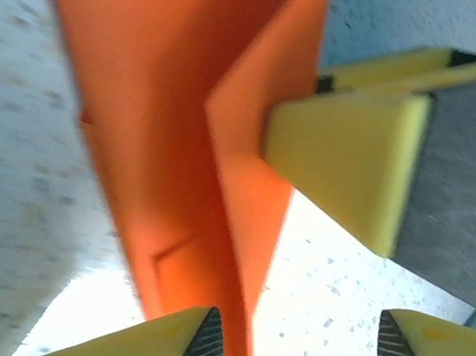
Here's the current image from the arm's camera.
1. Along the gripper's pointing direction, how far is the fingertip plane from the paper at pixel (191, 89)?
Roughly 4.4 cm ahead of the tips.
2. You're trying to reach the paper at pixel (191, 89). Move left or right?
left
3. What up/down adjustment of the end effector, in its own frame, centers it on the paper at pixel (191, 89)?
Go 3.9 cm up.
